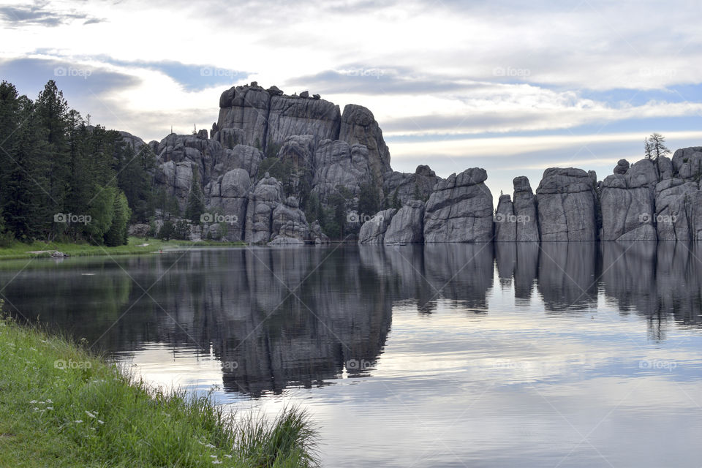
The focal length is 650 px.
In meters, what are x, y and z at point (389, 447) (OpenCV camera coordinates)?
(0.80, 4.42, 13.57)

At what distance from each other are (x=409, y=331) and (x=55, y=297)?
928 inches

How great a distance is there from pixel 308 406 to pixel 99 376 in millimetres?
4991

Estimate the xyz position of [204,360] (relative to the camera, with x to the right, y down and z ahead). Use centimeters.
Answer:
(-496, 427, 2214)

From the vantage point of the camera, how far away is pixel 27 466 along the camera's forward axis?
9422 mm

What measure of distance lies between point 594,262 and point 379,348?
200ft

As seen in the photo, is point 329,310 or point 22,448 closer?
point 22,448

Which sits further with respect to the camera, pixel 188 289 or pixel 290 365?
pixel 188 289

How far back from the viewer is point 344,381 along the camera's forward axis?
62.6ft

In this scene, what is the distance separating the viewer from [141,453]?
1017 cm

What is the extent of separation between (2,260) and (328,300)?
55623 mm

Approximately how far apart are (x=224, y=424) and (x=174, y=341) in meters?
13.5

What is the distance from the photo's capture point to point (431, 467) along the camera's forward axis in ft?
41.0

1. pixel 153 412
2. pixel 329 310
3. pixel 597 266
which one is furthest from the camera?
pixel 597 266

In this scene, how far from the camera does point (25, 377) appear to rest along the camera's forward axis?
13.6 metres

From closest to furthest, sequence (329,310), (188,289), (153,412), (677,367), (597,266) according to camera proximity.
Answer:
(153,412)
(677,367)
(329,310)
(188,289)
(597,266)

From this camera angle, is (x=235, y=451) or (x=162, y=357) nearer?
(x=235, y=451)

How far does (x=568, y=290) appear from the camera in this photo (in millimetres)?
44875

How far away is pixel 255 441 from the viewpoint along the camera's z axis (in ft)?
39.7

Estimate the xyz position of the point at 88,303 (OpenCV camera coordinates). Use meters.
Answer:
(-14.72, 3.92, 36.75)

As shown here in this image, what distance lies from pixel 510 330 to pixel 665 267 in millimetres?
45816

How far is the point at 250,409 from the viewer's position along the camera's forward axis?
15883mm

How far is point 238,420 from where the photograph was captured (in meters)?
14.6
